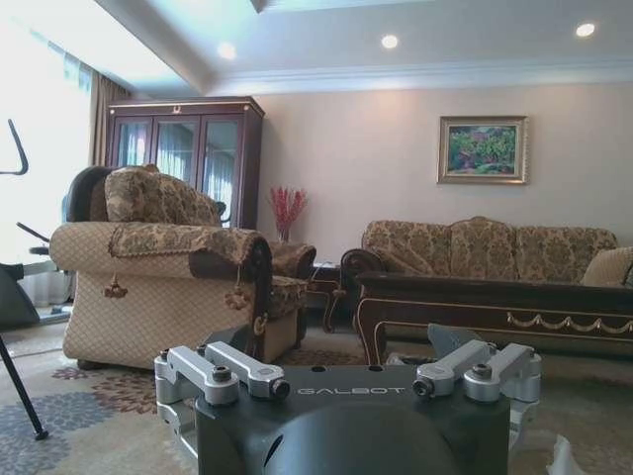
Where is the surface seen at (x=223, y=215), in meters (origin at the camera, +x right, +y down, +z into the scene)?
(-0.882, -0.255, 3.618)

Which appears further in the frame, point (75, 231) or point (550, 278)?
point (550, 278)

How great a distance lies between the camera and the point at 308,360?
2.11 metres

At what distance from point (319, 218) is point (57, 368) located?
2.56 metres

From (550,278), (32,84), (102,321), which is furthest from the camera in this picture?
(32,84)

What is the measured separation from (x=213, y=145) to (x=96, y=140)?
1.22 m

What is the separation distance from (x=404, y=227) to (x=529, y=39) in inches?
74.04

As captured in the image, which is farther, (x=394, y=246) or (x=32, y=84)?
(x=32, y=84)

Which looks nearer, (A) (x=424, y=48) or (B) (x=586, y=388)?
(B) (x=586, y=388)

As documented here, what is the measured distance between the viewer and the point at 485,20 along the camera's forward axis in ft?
9.90

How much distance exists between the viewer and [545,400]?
5.436 feet

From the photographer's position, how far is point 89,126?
381.7cm

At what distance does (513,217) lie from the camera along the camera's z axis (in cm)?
350.6

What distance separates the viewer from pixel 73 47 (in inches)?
134.62

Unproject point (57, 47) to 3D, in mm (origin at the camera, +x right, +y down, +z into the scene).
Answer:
(-2349, -1758, 3485)

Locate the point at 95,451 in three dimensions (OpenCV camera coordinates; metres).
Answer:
(-0.606, 0.570, 1.051)

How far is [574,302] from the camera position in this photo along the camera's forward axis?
1493 millimetres

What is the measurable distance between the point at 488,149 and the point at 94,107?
3.83m

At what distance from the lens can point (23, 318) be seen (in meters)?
2.49

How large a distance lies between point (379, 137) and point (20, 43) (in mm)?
3158

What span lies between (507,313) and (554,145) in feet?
8.65

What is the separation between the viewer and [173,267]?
1.52 metres

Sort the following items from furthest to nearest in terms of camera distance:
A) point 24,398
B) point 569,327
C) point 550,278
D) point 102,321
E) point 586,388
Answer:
point 550,278
point 586,388
point 102,321
point 569,327
point 24,398
